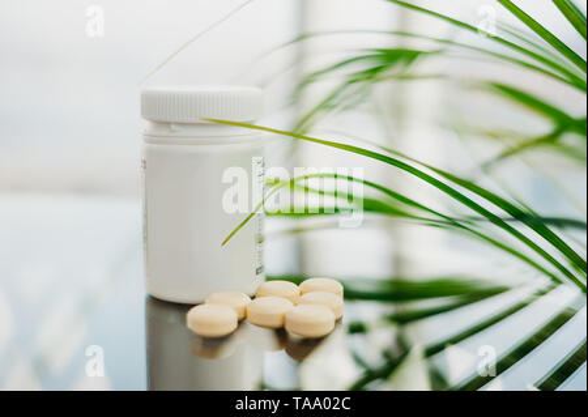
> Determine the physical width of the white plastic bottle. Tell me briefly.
The white plastic bottle has a width of 3.8 cm.
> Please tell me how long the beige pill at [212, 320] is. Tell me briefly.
The estimate for the length of the beige pill at [212, 320] is 1.6 cm.
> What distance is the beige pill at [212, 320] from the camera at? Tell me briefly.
In this image, the depth of the beige pill at [212, 320] is roughly 28.0 cm.
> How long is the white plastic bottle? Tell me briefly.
The length of the white plastic bottle is about 6.8 cm.
